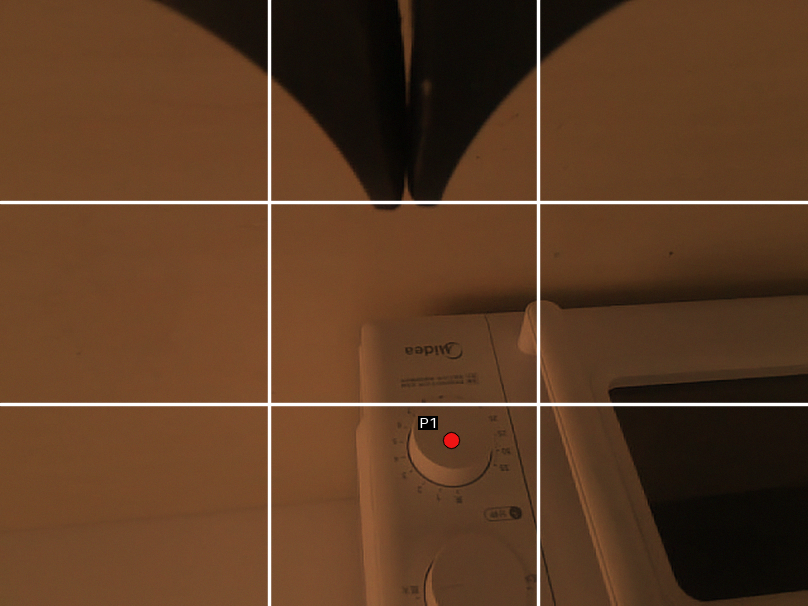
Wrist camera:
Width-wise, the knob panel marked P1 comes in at 4cm.
